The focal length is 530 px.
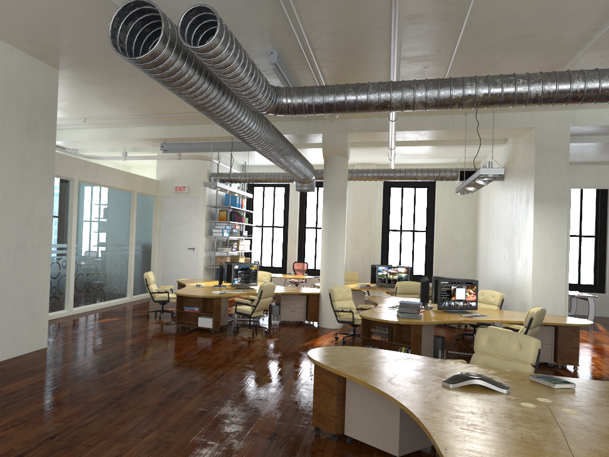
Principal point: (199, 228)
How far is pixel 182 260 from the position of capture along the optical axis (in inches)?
617

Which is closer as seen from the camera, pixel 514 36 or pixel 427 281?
pixel 514 36

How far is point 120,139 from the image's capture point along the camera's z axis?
42.1ft

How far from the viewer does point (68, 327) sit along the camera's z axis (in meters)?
10.2

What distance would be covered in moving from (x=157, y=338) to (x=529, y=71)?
7205 millimetres

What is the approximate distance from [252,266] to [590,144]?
818 cm

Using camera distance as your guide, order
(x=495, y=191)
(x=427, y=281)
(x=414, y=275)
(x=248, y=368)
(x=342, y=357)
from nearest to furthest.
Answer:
(x=342, y=357)
(x=248, y=368)
(x=427, y=281)
(x=495, y=191)
(x=414, y=275)

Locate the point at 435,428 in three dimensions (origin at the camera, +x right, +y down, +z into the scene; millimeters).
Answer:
(1453, 1226, 3240)

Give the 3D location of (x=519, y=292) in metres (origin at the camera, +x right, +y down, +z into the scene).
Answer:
(6.49, 1.29, 10.68)

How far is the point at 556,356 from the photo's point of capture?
8320 mm

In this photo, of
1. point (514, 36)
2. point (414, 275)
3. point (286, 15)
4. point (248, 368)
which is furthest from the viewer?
point (414, 275)

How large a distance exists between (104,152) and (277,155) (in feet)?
25.8

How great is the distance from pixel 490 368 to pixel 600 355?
650 cm

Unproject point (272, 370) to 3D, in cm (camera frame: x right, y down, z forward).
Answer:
(104, 201, 749)

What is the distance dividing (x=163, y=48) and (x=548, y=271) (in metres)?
8.86

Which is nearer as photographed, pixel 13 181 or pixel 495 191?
pixel 13 181

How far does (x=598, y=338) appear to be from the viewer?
11.3 m

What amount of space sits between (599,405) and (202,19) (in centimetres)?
427

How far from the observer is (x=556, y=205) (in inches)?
382

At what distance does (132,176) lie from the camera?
47.1 ft

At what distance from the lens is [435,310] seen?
904 cm

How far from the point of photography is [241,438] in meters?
4.89

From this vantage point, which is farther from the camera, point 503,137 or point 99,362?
point 503,137
